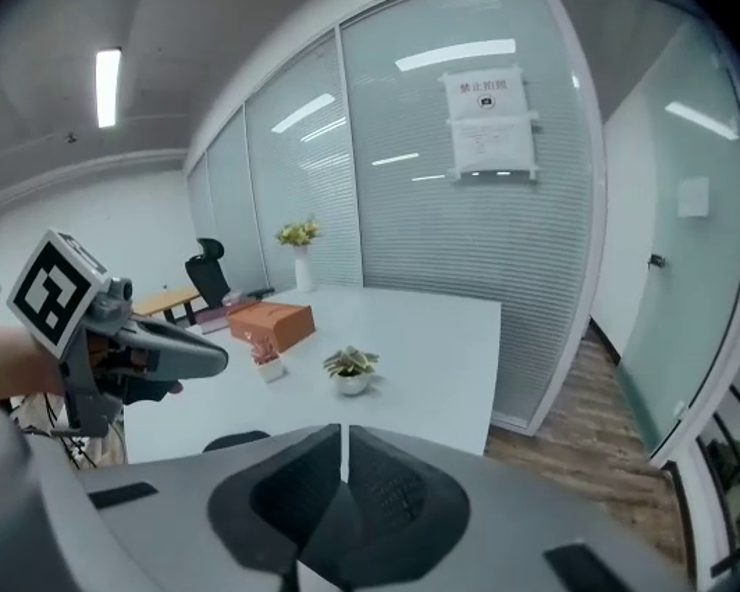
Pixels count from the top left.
Report the depth value at the surface at (231, 278). Don't use digits.
two hundred twenty-eight centimetres

Report the depth value at the surface at (263, 242). Don't use digits.
one hundred seventy-one centimetres

Report the depth value at the surface at (340, 400). Don't use digits.
thirty-two centimetres

Report the depth value at the surface at (345, 267). Don't use digits.
one hundred twenty-nine centimetres

Report the depth value at the surface at (273, 299). Don't use digits.
ninety-six centimetres

Report the depth value at the surface at (397, 185). Don't use digits.
one hundred centimetres

how about the surface at (287, 249), is it farther than 69 centimetres from the camera
yes

Now find how far the surface at (397, 185) is from the surface at (273, 299). Don't use digits.
eighty-three centimetres

